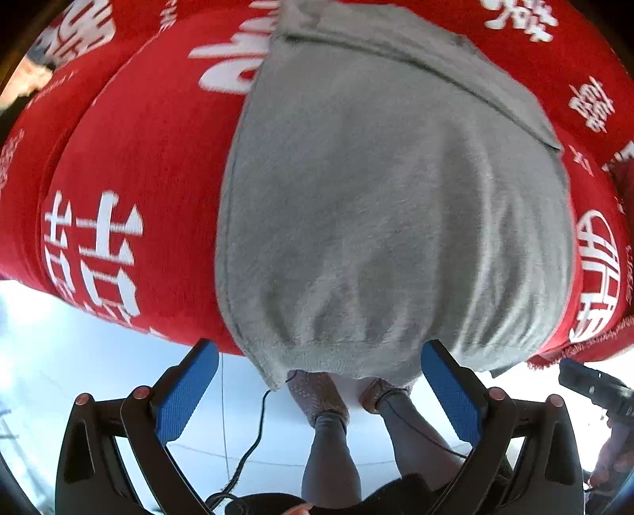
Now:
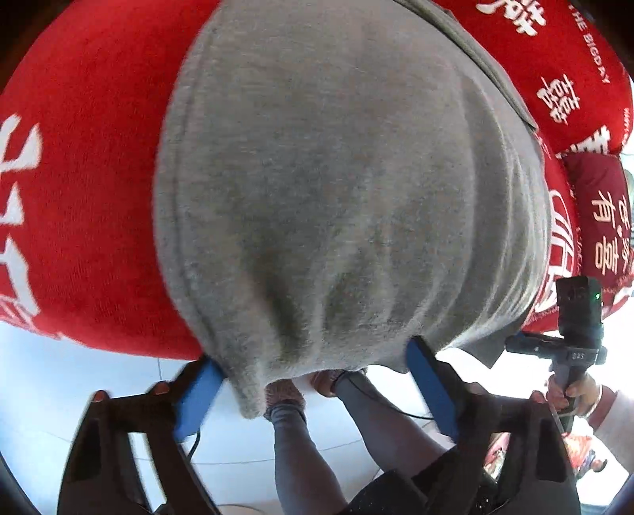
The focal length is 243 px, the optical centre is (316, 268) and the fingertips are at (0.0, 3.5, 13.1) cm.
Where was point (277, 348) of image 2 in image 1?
[281, 348]
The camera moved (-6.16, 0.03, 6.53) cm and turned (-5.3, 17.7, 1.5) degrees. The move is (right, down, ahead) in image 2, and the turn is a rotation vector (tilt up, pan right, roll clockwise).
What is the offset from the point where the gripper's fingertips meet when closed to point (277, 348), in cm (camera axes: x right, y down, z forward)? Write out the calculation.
Same point in image 1: (281, 348)
Lens distortion: small
Without the rotation = (281, 348) rotated by (5.3, -17.7, -1.5) degrees = (202, 332)
Disparity in x = 202 - 277 = -75 px
Pixels from centre = 202 - 316 = -114 px
Depth = (focal length * move right - pixels from centre * move ahead) / disparity = (243 * (-6.16) - (-114) * 6.53) / (-75) = (-1496.88 - (-744.42)) / (-75) = -752.46 / (-75) = 10.0 cm
Right of the camera: about -1.7 cm
Down from the camera: about 3.5 cm
From the fingertips = (right, down, depth) - fingertips = (-1.7, 3.5, 10.0) - (0.0, 3.5, 13.1) = (-1.7, 0.0, -3.1) cm
Between the fingers? maybe
